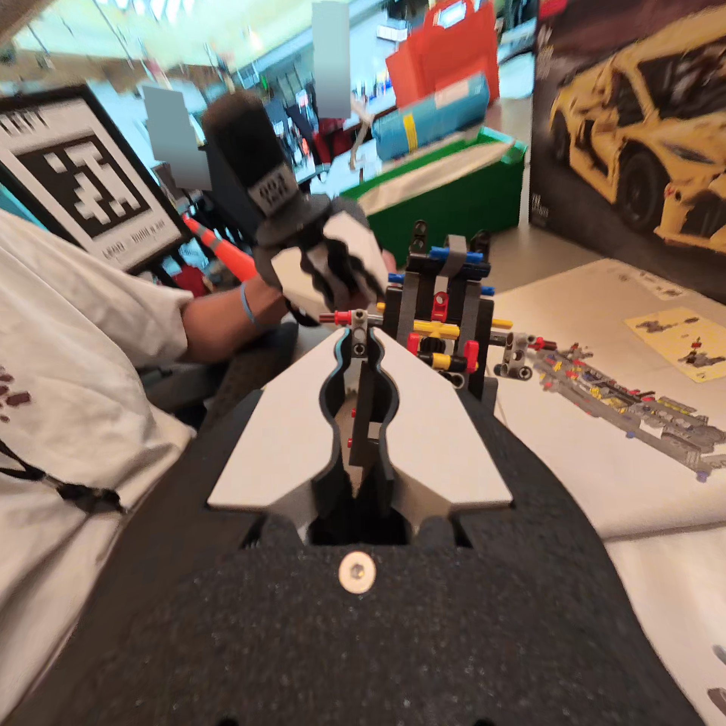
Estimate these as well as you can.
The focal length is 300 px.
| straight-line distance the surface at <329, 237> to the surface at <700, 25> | 28 centimetres. |
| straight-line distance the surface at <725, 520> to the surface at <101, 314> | 58 centimetres. |
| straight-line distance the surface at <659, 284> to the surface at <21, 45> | 705 centimetres. |
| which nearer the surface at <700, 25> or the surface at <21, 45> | The surface at <700, 25>. |
